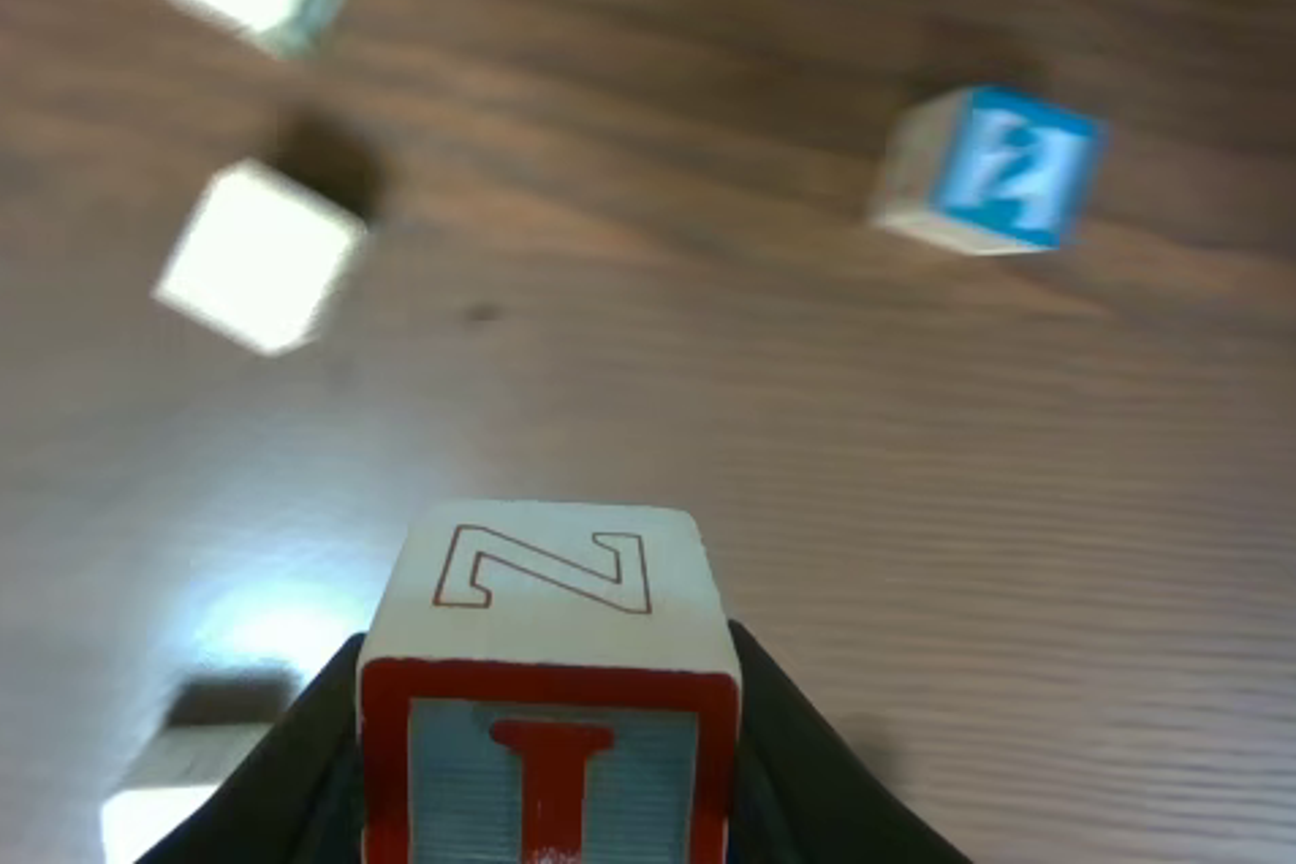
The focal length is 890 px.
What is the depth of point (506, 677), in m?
0.069
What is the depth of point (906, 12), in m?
0.219
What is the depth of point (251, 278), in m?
0.188
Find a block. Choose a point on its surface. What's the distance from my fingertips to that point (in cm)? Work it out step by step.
Where the fingertips would meet: at (527, 695), depth: about 9.5 cm
Block: at (547, 661), depth: about 6.9 cm
Forward = object depth - fingertip depth = 6.9 - 9.5 = -2.6 cm
Right of the fingertips: about 0.2 cm
Down from the fingertips: about -1.2 cm
Total distance = sqrt(forward^2 + right^2 + down^2) = sqrt((-2.6)^2 + 0.2^2 + (-1.2)^2) = 2.9 cm
